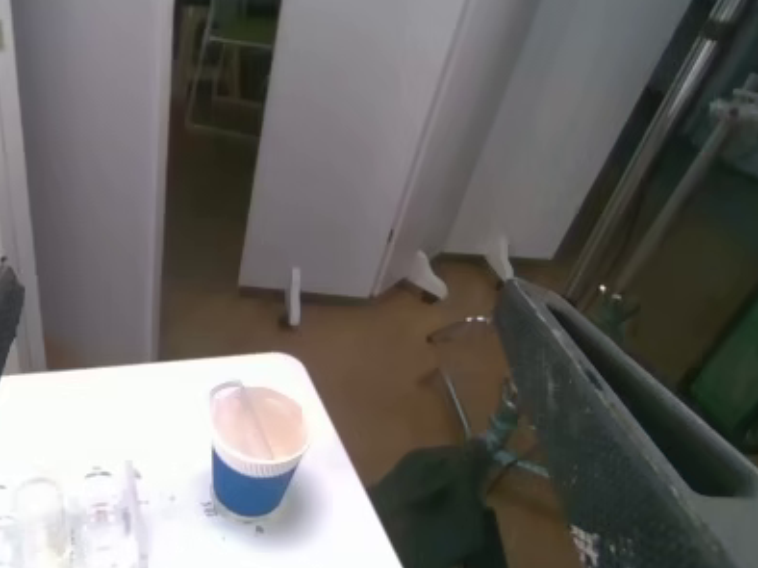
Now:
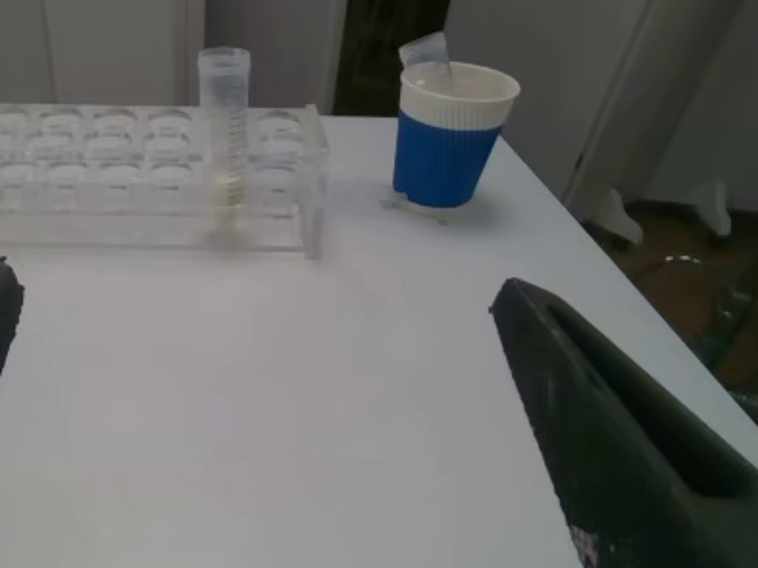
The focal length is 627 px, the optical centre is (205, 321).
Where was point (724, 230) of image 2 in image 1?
[508, 278]
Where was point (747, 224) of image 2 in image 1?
[525, 268]
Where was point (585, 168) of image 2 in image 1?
[396, 240]
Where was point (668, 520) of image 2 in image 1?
on the gripper
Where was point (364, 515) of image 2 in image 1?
out of view
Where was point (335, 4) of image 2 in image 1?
[156, 136]
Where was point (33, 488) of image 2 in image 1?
out of view
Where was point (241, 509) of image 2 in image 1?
out of view
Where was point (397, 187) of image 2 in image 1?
[215, 493]
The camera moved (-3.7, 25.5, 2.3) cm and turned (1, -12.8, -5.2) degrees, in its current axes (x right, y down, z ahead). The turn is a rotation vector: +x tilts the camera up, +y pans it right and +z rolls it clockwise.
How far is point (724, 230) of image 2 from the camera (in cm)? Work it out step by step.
In image 1: (508, 278)
Lens distortion: too large to triangulate
Depth by eye ≈ 170.9 cm
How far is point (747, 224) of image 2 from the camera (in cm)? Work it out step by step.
In image 1: (525, 268)
Lens distortion: too large to triangulate
Depth by eye ≈ 176.8 cm
